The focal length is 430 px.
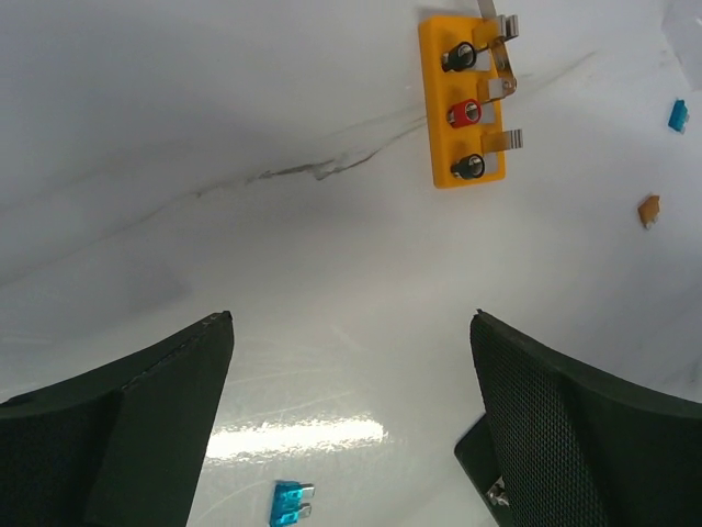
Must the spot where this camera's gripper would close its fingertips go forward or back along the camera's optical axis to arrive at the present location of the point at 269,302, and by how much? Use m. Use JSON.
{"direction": "forward", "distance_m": 0.028}

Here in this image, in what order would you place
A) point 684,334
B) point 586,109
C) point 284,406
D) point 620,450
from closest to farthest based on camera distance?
point 620,450 < point 284,406 < point 586,109 < point 684,334

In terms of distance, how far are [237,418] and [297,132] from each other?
0.395 feet

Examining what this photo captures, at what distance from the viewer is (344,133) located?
0.605 ft

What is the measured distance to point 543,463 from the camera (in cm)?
9.3

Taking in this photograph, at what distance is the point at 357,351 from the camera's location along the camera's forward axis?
199 mm

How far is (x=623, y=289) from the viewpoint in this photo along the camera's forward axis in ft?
0.96

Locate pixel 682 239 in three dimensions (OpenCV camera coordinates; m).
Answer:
(0.251, -0.019, 0.321)

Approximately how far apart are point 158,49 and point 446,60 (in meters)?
0.12

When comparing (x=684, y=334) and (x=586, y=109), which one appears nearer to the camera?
(x=586, y=109)

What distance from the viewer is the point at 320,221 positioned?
18.4 cm

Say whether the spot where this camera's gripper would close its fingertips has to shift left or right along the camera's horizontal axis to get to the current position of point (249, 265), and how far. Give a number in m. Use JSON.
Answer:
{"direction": "left", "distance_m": 0.034}

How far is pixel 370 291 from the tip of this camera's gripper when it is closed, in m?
0.05

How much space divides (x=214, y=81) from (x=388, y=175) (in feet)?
0.27

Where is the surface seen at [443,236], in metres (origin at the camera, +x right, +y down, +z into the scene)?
(0.047, -0.014, 0.215)

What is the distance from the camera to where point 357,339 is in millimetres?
199

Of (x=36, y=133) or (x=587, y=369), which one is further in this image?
(x=36, y=133)

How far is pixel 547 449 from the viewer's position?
9.1 cm

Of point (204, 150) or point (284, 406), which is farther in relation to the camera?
point (284, 406)

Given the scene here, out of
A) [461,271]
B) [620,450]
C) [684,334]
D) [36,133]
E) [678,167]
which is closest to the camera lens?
[620,450]

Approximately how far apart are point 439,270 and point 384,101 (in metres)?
0.09

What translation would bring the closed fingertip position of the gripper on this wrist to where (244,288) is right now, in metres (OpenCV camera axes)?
(-0.037, -0.009, 0.023)

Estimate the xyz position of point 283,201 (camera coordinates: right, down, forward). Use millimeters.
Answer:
(-27, -26, 175)

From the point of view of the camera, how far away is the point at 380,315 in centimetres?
20.3

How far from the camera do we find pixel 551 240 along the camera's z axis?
9.93 inches

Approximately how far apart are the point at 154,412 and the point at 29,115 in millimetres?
107

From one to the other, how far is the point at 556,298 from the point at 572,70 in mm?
133
